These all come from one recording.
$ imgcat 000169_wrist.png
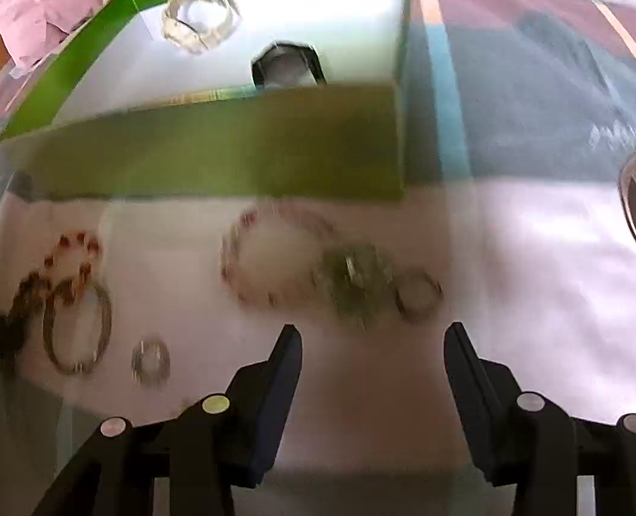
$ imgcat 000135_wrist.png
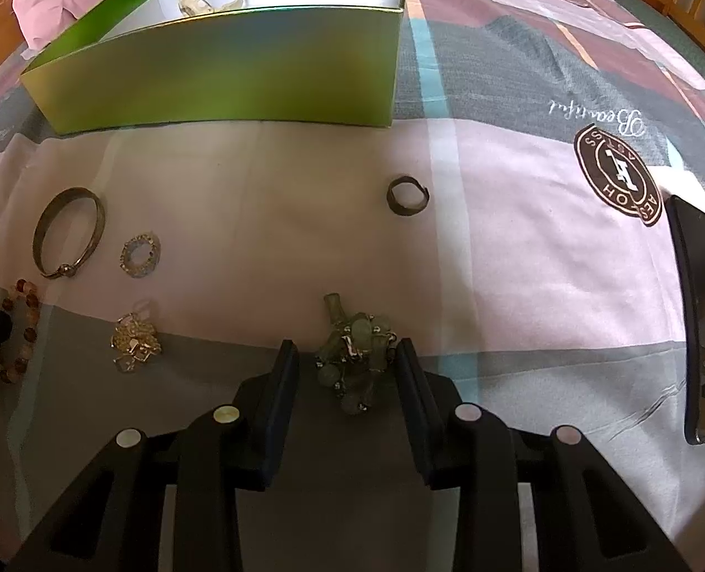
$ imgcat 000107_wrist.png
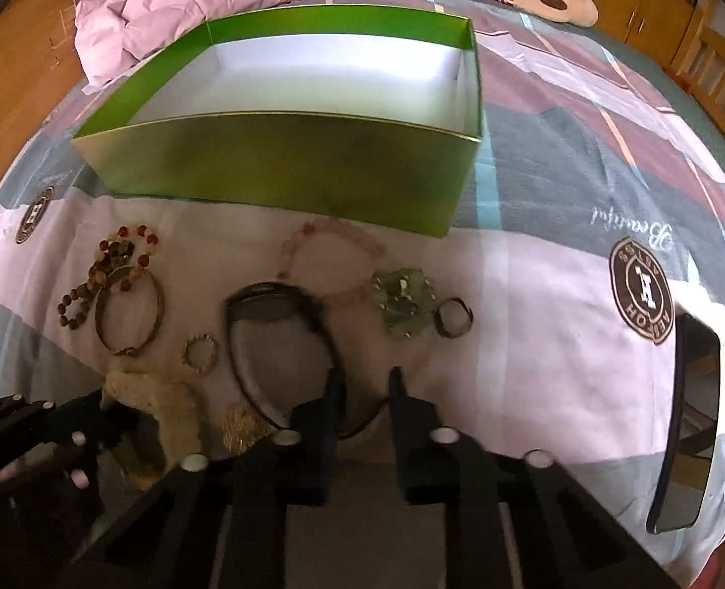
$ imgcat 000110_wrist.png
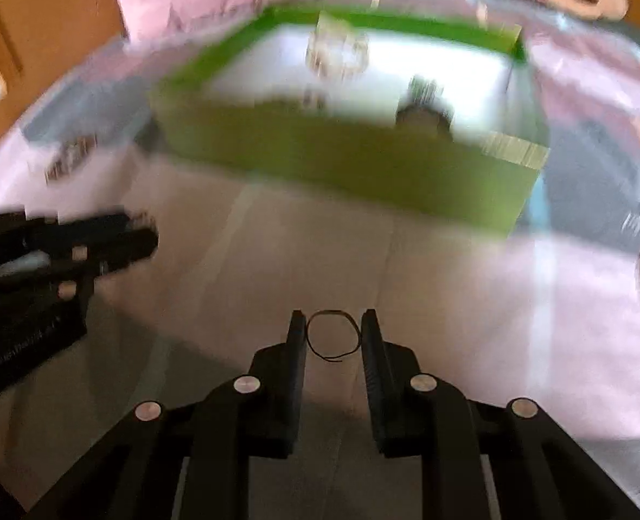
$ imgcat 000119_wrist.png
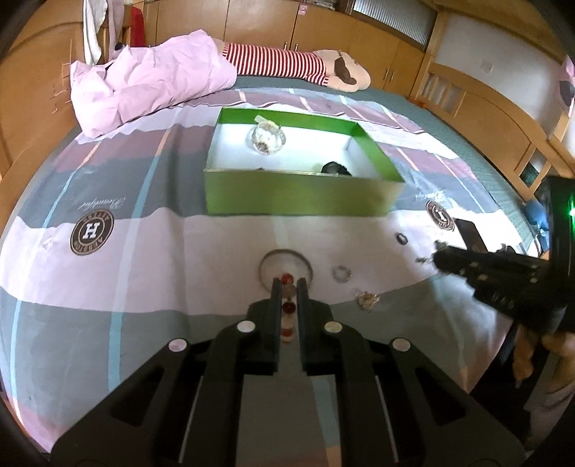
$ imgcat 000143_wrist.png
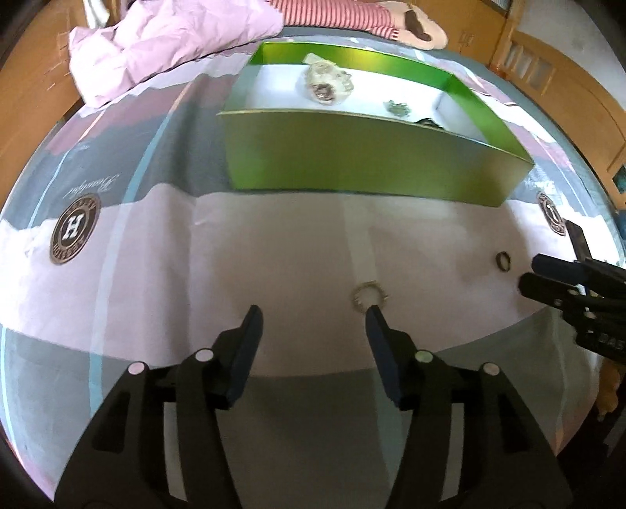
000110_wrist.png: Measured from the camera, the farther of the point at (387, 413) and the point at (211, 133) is the point at (211, 133).
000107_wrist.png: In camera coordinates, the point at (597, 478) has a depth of 11 centimetres.
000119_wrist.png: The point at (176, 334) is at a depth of 17 centimetres.
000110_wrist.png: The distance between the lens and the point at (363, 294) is 19 centimetres.
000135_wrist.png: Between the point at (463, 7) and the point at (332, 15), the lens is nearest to the point at (332, 15).
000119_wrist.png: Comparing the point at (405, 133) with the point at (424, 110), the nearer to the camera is the point at (405, 133).
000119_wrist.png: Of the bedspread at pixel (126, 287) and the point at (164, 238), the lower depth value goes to the bedspread at pixel (126, 287).
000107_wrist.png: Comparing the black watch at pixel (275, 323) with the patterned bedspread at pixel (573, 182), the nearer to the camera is the black watch.
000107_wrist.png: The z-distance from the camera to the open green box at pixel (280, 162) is 14 centimetres.
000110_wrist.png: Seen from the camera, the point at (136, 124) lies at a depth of 32 centimetres.
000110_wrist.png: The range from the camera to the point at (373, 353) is 10 centimetres.
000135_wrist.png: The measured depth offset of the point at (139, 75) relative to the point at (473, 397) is 2 centimetres.
